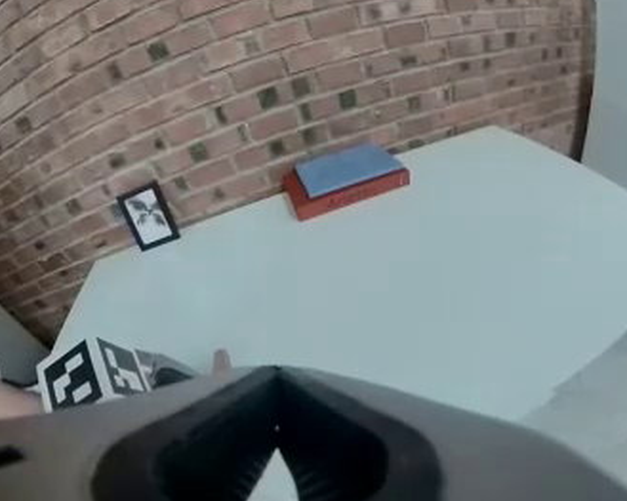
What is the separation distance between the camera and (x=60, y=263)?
65.0 cm

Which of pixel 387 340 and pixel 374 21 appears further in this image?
pixel 374 21

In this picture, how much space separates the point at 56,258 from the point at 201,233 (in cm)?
46.0

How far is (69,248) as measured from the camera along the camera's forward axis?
634 mm

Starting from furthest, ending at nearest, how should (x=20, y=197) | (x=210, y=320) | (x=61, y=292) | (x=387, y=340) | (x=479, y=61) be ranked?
(x=61, y=292) > (x=479, y=61) > (x=20, y=197) > (x=210, y=320) > (x=387, y=340)

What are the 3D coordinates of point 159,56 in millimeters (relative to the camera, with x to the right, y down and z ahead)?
(-305, -389, 454)

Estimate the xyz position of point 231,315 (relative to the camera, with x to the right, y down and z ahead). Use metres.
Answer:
(-0.131, 0.106, 0.448)

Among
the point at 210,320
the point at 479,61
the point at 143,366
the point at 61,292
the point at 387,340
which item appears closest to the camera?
the point at 143,366

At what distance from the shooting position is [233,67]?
0.513 m

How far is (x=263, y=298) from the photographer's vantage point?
0.463 m

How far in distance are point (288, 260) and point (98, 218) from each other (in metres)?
0.520

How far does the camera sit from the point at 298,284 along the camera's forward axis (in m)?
0.466

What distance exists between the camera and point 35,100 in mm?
405

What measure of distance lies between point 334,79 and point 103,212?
2.129ft

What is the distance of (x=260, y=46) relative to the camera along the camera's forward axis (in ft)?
1.643

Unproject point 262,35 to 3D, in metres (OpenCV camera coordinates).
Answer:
(-0.098, -0.437, 0.488)

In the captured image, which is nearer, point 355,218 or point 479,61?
point 355,218

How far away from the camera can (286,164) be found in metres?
0.676

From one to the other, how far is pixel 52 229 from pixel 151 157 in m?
0.363

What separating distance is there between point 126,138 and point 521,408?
803 millimetres

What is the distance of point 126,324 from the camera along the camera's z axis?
0.479m

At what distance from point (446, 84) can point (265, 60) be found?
0.471 m

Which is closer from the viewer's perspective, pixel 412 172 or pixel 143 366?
pixel 143 366
